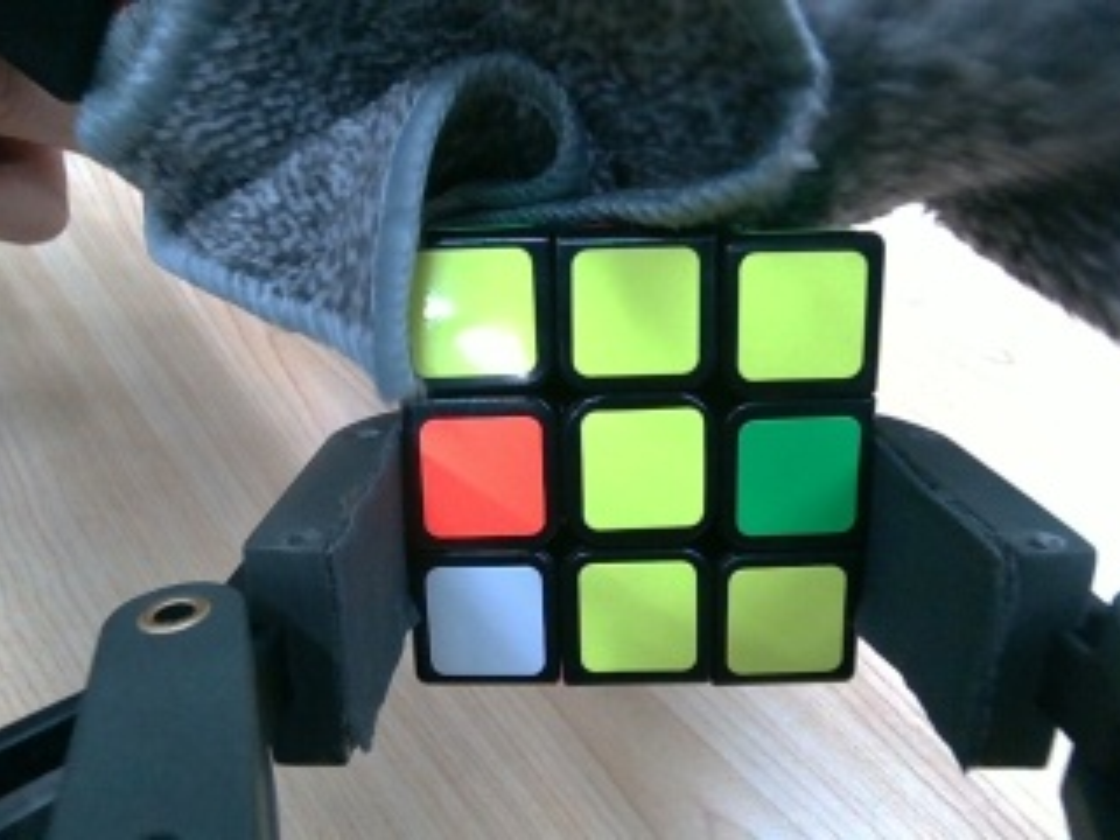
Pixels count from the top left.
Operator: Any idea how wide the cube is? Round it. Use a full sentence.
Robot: The cube is approximately 0.05m in width.
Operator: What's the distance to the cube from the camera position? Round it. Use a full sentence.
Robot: From the lens, the cube is about 0.09m away.
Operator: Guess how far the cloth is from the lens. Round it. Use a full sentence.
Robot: The cloth has a depth from the camera of 0.11m.
